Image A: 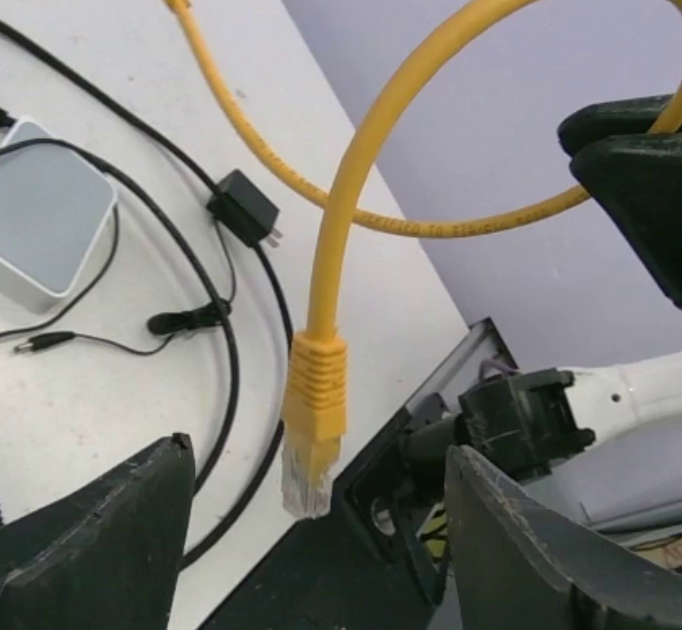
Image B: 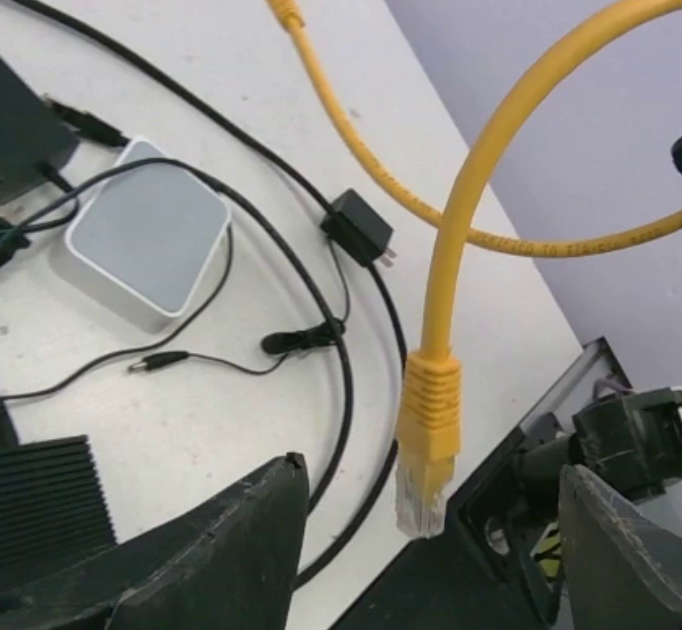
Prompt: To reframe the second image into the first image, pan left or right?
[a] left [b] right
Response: b

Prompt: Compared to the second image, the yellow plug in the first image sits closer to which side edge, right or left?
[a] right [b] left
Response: b

